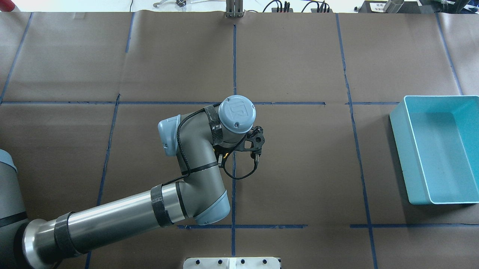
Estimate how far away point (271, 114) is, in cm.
89.0
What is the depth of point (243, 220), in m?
0.762
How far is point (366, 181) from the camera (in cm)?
80.5
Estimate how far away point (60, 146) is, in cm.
83.2
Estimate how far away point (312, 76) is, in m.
0.938
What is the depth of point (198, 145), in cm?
50.5
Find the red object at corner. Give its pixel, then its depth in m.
(5, 5), 1.141 m
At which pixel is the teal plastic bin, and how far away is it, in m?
(436, 137), 0.855 m
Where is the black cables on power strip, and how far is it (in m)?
(325, 8), 1.132 m
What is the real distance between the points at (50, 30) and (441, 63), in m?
1.478
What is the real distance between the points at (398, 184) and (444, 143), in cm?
22.1
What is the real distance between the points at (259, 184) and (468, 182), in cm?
64.2
